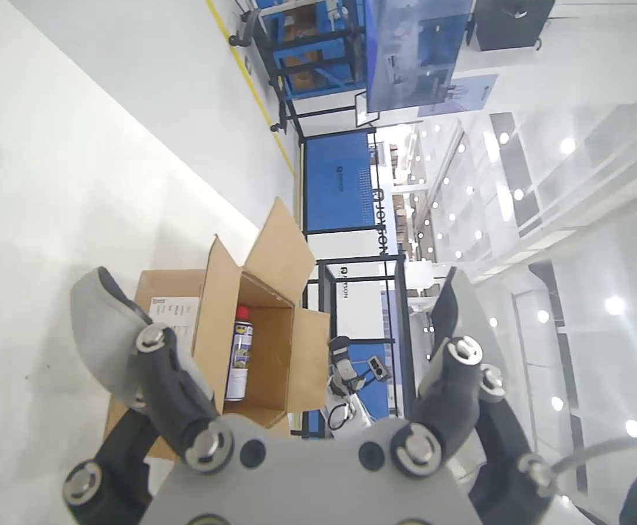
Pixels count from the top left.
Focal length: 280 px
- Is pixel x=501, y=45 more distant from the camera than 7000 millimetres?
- no
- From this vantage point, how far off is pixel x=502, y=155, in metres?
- 4.50 metres
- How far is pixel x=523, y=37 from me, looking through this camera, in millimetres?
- 2717 millimetres
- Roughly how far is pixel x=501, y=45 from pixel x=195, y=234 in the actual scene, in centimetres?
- 389 centimetres
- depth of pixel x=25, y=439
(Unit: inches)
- 9 inches
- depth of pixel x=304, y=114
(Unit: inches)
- 132 inches
